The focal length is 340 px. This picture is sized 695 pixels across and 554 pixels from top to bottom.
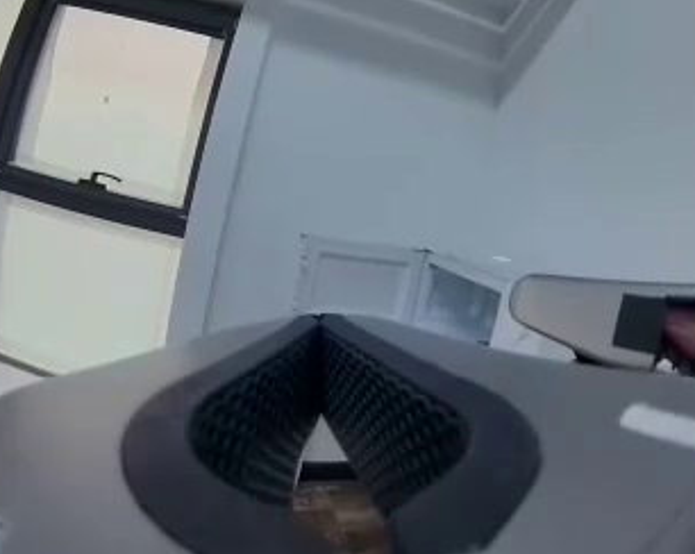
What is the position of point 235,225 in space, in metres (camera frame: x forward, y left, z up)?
(1.025, 0.346, 0.146)

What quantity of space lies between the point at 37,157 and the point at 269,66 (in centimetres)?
103.3

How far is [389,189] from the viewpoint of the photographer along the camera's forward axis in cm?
113.4

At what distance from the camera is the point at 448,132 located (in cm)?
114.6

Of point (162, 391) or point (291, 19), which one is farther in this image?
point (291, 19)

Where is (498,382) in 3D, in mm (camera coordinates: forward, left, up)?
(79, -34, -25)

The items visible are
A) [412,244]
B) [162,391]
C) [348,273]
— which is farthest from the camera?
[412,244]

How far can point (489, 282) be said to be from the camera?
2.463 ft

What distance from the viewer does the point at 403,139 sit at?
110.5 centimetres

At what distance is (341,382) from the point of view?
10.9 centimetres

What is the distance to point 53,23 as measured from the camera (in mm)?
864

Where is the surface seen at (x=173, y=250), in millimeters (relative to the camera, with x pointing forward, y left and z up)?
(1237, 657, 70)

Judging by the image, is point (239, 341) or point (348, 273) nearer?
point (239, 341)

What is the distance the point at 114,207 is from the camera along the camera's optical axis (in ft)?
3.63

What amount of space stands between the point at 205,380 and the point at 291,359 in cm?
2.9

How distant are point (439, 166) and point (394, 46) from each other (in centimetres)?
47.0

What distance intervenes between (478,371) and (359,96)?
1.12 metres

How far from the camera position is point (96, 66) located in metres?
0.97

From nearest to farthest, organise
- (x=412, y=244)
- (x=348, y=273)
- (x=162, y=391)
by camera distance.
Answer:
(x=162, y=391)
(x=348, y=273)
(x=412, y=244)

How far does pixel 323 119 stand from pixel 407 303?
2.040ft

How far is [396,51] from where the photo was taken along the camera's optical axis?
40.12 inches

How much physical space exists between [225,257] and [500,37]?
54.13 inches
